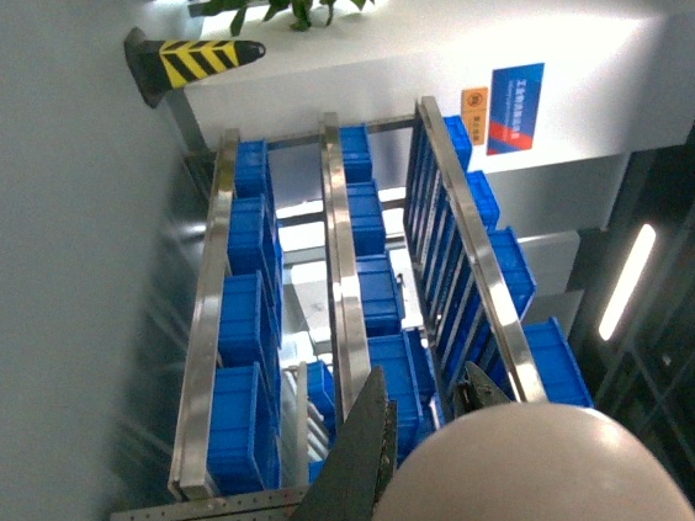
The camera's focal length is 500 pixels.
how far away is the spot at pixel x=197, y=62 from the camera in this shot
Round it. 2.51 metres.
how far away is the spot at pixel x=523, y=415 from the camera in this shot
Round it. 0.08 metres.
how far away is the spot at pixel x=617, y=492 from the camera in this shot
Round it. 0.06 metres.
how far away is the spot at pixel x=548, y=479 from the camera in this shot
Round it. 0.07 metres.
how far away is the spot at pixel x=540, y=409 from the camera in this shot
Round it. 0.08 metres.
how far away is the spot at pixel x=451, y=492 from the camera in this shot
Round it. 0.07 metres.
